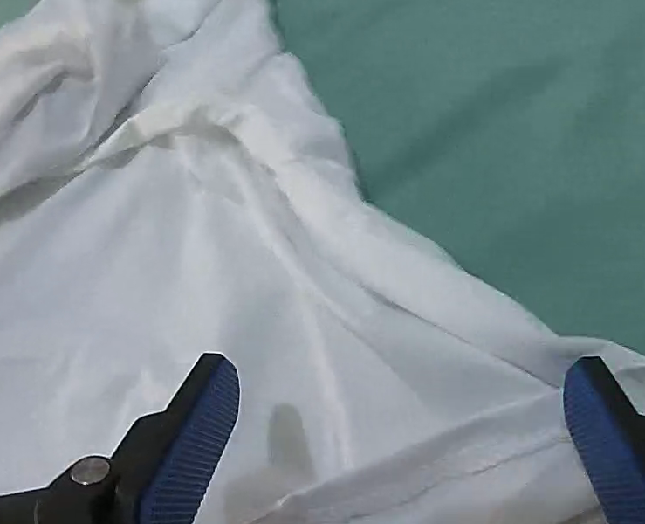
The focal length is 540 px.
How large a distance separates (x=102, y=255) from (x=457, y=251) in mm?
137

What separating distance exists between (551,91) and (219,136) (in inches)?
4.87

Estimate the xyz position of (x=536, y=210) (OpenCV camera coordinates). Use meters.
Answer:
(0.063, -0.015, 0.152)

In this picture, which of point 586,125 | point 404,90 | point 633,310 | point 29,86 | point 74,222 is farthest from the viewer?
point 29,86

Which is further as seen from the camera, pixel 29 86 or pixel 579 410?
pixel 29 86

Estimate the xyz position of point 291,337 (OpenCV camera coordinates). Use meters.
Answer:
(-0.009, 0.022, 0.158)

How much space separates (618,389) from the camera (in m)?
0.09

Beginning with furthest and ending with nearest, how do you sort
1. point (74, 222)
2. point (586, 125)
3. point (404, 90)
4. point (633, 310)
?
point (74, 222), point (404, 90), point (586, 125), point (633, 310)

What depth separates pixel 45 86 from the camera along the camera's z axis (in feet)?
0.83

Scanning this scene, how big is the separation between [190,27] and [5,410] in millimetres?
195

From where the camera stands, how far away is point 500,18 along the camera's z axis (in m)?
0.19

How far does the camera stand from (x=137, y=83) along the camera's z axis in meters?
0.24

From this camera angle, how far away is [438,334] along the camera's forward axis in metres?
0.14

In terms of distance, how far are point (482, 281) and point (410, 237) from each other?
0.02 m

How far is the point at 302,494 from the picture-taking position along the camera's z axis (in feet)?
0.42

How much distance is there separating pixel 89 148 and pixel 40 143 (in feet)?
0.12

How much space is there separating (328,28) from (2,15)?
0.44m

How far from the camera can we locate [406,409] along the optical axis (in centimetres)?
13.4

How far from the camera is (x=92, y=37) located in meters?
0.24

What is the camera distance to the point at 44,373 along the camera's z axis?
18.6cm

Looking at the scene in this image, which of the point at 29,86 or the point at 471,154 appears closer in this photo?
the point at 471,154

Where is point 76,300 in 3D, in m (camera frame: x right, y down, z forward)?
(-0.098, 0.016, 0.198)
